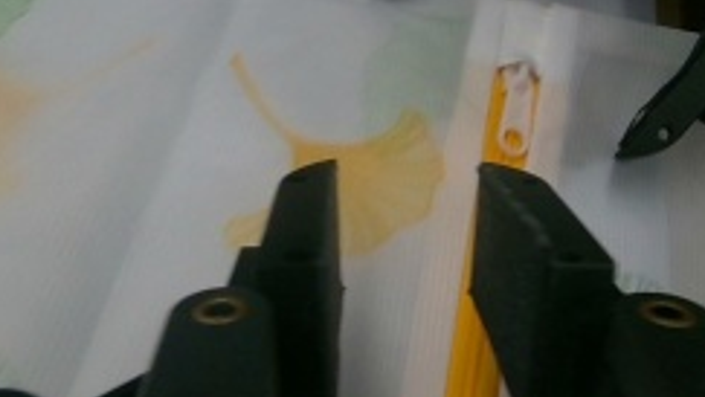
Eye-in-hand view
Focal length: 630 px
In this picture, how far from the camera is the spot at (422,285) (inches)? Roughly 5.4 in
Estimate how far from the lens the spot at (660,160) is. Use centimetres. Roughly 16.2 cm
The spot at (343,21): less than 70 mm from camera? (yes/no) No
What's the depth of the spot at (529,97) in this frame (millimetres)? Roughly 164 mm
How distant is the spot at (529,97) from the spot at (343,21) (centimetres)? Roughly 5.4 cm
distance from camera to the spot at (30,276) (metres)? Roughly 0.129 m
